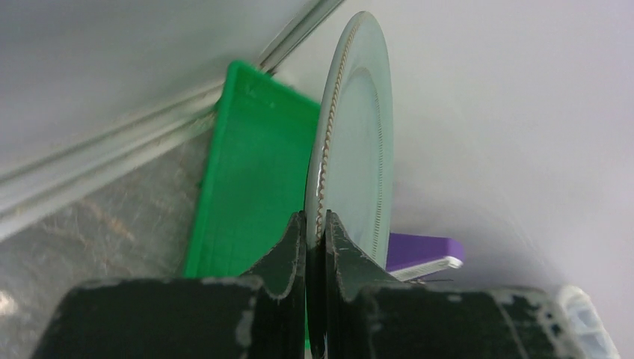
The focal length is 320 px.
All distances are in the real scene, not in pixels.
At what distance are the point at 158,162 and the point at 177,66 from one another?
12.4cm

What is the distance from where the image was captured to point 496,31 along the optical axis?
1.304 feet

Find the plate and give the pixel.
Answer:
(359, 143)

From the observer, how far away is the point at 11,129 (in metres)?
0.297

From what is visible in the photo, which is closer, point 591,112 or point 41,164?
point 41,164

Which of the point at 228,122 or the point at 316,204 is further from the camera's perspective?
the point at 228,122

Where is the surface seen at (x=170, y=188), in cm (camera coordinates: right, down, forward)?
(-19.3, 1.1, 40.9)

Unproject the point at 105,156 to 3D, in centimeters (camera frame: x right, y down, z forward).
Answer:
(-26.6, -2.8, 39.2)

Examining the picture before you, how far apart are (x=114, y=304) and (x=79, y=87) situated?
0.368 metres

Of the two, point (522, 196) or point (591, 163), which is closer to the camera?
point (591, 163)

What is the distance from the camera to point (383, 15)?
45.7 centimetres

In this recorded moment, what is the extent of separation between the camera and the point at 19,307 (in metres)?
0.291

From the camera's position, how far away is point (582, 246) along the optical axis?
1.579 ft

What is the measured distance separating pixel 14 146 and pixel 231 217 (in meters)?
0.240

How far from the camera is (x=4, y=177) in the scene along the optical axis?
0.342 meters

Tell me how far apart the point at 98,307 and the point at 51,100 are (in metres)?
0.364

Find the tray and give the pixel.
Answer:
(255, 180)

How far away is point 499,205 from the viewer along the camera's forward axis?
0.517 m

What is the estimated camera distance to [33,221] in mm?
314
